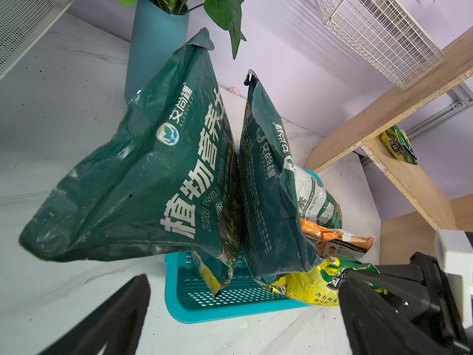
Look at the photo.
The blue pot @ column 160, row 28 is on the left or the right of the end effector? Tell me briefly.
It's left for the blue pot.
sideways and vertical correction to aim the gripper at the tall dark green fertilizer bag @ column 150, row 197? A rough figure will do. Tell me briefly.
7 cm to the left and 1 cm up.
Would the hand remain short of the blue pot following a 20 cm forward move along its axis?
Yes.
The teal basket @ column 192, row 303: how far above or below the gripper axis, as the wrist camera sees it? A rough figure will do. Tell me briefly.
Shift 17 cm down to line up.
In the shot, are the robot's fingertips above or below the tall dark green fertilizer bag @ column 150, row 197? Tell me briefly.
The robot's fingertips appear below the tall dark green fertilizer bag @ column 150, row 197 in the shot.
